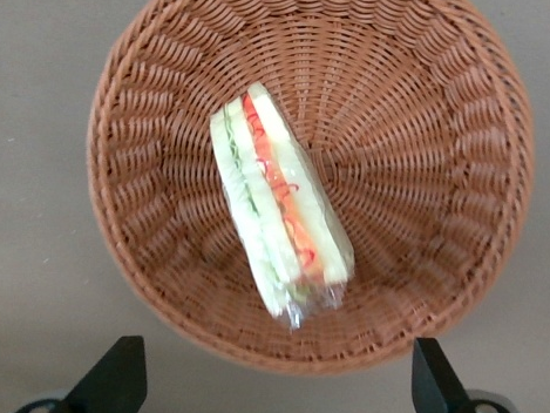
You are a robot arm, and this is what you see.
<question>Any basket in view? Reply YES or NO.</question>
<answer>YES</answer>
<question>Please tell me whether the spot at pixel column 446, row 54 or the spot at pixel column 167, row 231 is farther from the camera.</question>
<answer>spot at pixel column 167, row 231</answer>
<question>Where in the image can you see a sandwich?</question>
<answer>column 279, row 204</answer>
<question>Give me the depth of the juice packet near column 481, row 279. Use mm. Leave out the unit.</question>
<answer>juice packet not found</answer>
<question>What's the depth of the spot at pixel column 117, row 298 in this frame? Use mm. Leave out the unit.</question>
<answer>395</answer>
